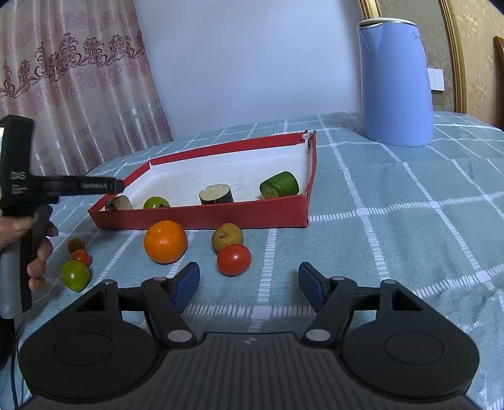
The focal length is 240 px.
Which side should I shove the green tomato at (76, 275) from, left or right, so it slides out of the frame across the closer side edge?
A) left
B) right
B
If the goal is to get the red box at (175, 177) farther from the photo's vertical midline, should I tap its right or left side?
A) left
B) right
B
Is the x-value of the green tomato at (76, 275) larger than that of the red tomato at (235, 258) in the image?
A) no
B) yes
A
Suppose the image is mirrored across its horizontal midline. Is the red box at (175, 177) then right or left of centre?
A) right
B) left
B
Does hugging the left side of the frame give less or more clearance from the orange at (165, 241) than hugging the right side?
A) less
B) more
A
